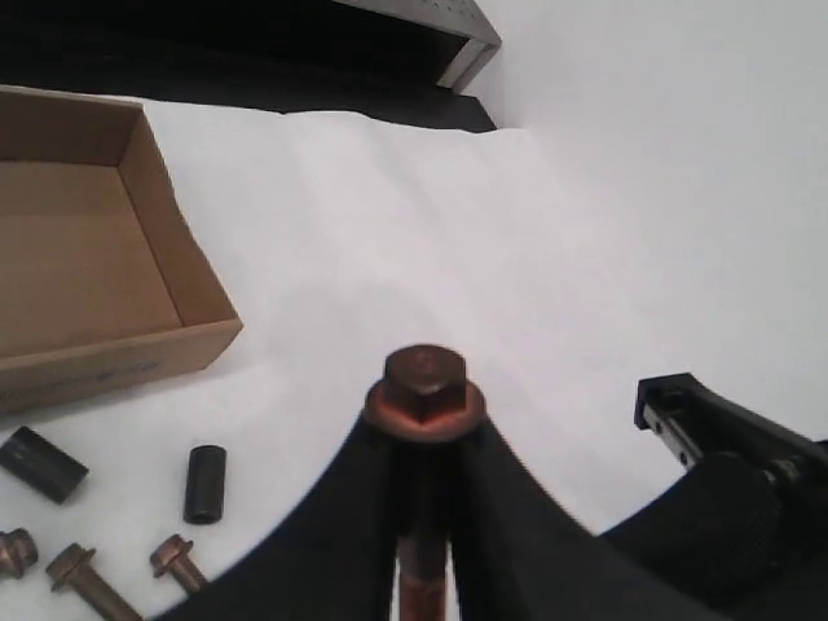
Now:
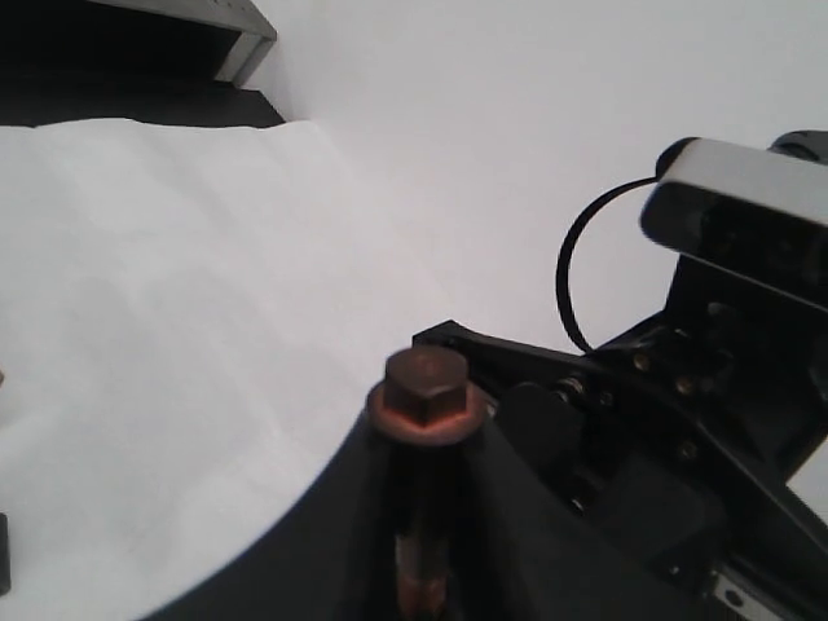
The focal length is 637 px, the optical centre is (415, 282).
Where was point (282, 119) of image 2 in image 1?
[494, 126]
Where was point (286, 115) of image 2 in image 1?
[499, 122]
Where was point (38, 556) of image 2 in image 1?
[245, 496]
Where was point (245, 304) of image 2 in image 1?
[443, 298]
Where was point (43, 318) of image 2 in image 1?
[273, 283]
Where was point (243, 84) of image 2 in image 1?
[462, 90]
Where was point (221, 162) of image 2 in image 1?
[435, 161]
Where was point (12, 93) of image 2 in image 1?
[268, 83]
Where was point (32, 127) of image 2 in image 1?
[282, 113]
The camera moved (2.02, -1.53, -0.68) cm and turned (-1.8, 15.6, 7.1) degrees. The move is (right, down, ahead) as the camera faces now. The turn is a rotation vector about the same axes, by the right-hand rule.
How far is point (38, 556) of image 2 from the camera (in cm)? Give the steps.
Match in image 1: (245, 496)
Lens distortion: small
Corrected for the turn = (245, 496) rotated by (1.8, -15.6, -7.1) degrees = (74, 530)
Disparity in x = 74 - 38 = 36 px
Pixels from centre = 74 - 415 = -341 px
Depth = (focal length * move right - pixels from centre * move ahead) / disparity = (637 * 2.02 - (-341) * (-0.68)) / 36 = (1286.74 - 231.88) / 36 = 1054.86 / 36 = 29.3 cm
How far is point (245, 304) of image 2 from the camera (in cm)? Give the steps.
Match in image 1: (443, 298)
Lens distortion: small
Corrected for the turn = (443, 298) rotated by (1.8, -15.6, -7.1) degrees = (268, 285)
Disparity in x = 268 - 245 = 23 px
Pixels from centre = 268 - 415 = -147 px
Depth = (focal length * move right - pixels from centre * move ahead) / disparity = (637 * 2.02 - (-147) * (-0.68)) / 23 = (1286.74 - 99.96) / 23 = 1186.78 / 23 = 51.6 cm
